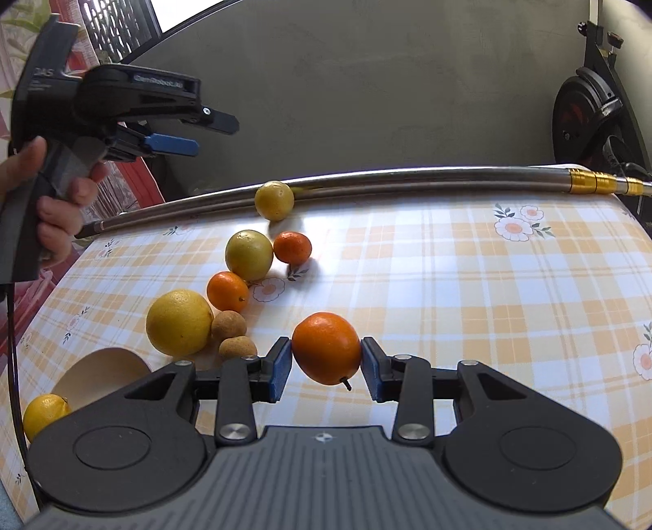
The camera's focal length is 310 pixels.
Q: The lemon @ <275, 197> is fixed. To meet it, should the beige bowl @ <102, 372> go farther from the camera or closer to the camera? Reply with one of those two words.
A: farther
Q: If someone dragged the lemon to the big yellow fruit @ <179, 319>, would that drag bring the object closer to the camera or farther from it?
A: closer
Q: Which direction, right or left, gets the beige bowl @ <102, 372> over to the lemon?
A: right
Q: On the screen, to get to the yellow-green fruit @ <250, 252>, which vertical direction does the beige bowl @ <102, 372> need to take?
A: up
Q: In the displayed image, does the beige bowl @ <102, 372> lie down or up relative to the lemon?
A: down
Q: Assuming the camera doesn't move, which way should the big yellow fruit @ <179, 319> be pushed sideways so it sits in the horizontal centre of the image?
A: right
Q: Horizontally in the photo, is the path from the beige bowl @ <102, 372> to the yellow-green fruit @ <250, 252> to the right or to the left?
A: right
